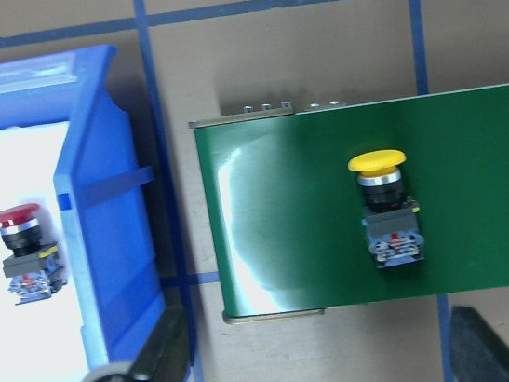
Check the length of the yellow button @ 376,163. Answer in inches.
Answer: 1.6 in
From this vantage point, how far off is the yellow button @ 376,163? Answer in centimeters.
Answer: 30.1 cm
